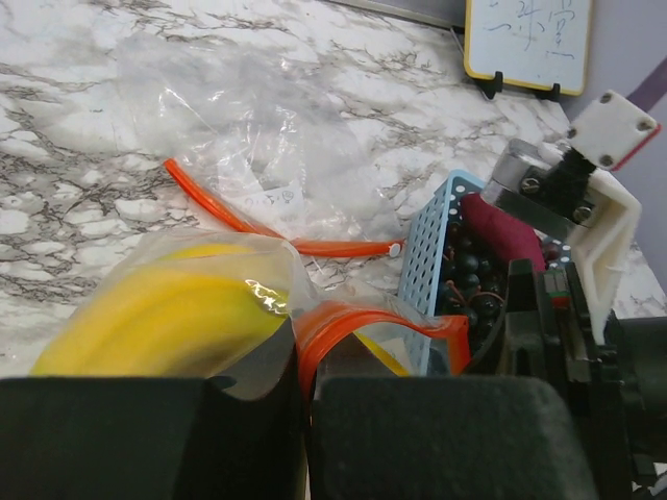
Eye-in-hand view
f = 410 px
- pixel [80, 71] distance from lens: 15 in
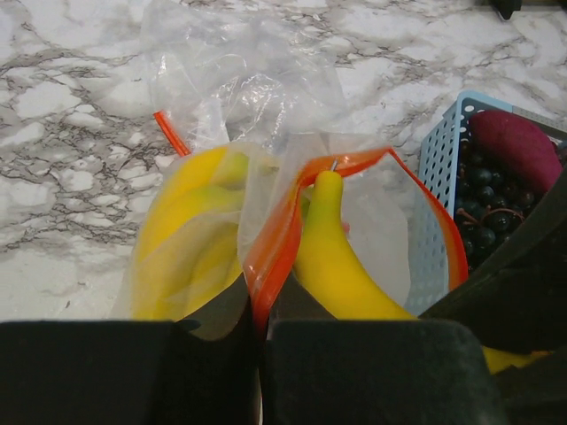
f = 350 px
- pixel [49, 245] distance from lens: 12 in
